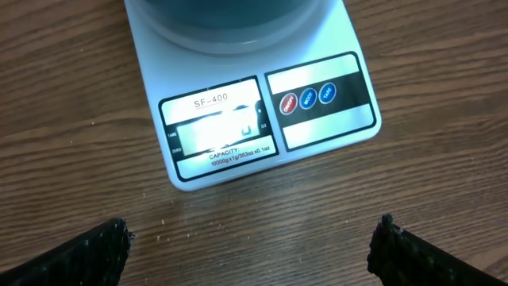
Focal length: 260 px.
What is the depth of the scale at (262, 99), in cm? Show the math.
Real span ≈ 15.1 cm
Opposite edges: (148, 98), (358, 42)
Apparent span = √((358 − 148)² + (98 − 42)²) = 217 px
Distance = focal length × real span / apparent span = 260 × 15.1 / 217 = 18.1 cm
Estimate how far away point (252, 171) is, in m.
0.174
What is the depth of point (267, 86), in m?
0.175
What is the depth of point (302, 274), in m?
0.176
